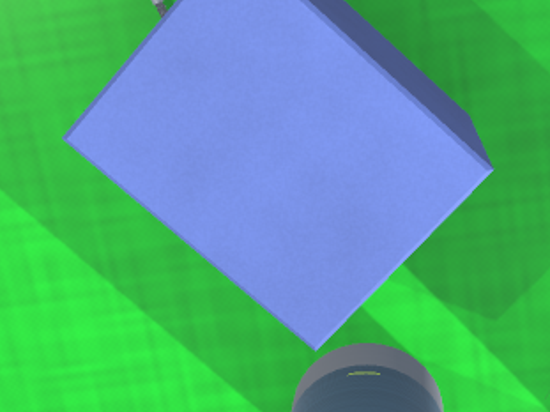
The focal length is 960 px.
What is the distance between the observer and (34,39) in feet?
0.878

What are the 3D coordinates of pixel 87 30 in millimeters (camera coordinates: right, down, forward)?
(-51, -48, 265)

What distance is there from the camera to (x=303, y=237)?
0.207 metres

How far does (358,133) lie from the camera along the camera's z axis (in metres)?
0.199

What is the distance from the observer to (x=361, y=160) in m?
0.201

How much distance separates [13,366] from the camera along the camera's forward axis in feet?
0.971

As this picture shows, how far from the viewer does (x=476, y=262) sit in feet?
0.889

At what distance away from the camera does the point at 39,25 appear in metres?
0.266

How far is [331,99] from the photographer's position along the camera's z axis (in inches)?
7.79

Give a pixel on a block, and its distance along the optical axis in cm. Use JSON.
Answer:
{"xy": [282, 137], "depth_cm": 20.1}
